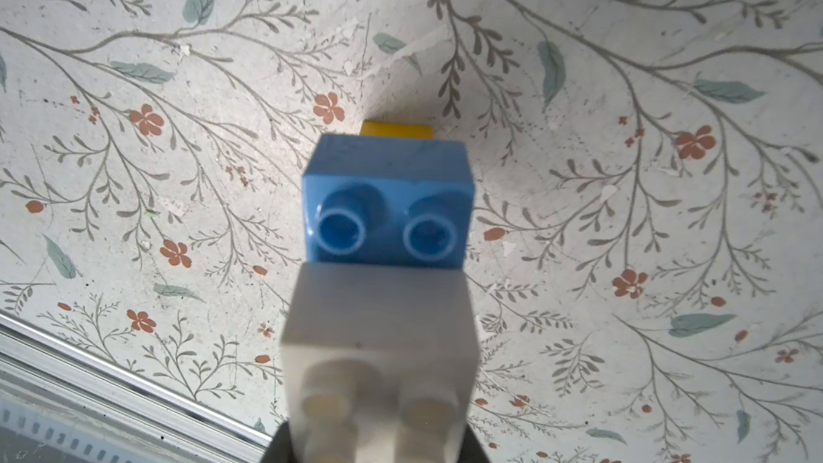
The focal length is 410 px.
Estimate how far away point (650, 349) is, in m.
0.245
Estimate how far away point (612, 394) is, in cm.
26.6
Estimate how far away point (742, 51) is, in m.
0.165
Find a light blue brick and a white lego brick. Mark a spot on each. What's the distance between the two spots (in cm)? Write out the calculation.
Light blue brick: pixel (388, 203), depth ≈ 7.8 cm
White lego brick: pixel (377, 353), depth ≈ 6.5 cm
Offset in the image plane ≈ 2.2 cm
Depth offset = 7.8 - 6.5 = 1.3 cm
Total distance = √(offset in the image plane² + depth offset²) = √(2.2² + 1.3²) = 2.6 cm
